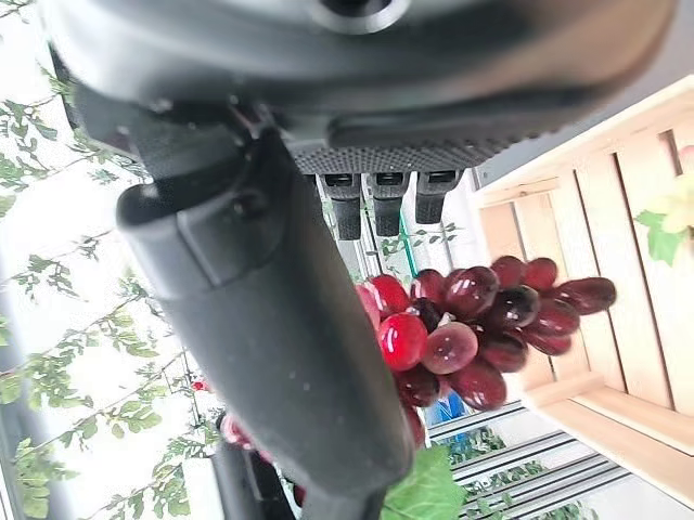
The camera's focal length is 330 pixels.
[request] Estimate depth: pixel <612, 416>. Use cm. Return JSON.
[reply] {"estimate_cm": 42.6}
[request] Could you estimate how far pixel <296, 271> is from the camera? Use cm. Return JSON.
[reply] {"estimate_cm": 6.2}
[request] Do you think pixel <395, 504> or pixel <524, 128> is closer to the camera? Return JSON.
[reply] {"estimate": "pixel <524, 128>"}
[request] What's the camera's distance to pixel <252, 464>? Use cm. Return JSON.
[reply] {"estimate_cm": 17.6}
[request] Distance, pixel <311, 254> to pixel <524, 128>? Use cm. Return JSON.
[reply] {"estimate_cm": 4.6}
[request] Depth to pixel <311, 254>, please. Use cm. Return JSON.
[reply] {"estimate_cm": 6.4}
[request] Pixel <317, 399> is how far from the camera? Use cm. Return JSON.
[reply] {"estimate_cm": 7.3}
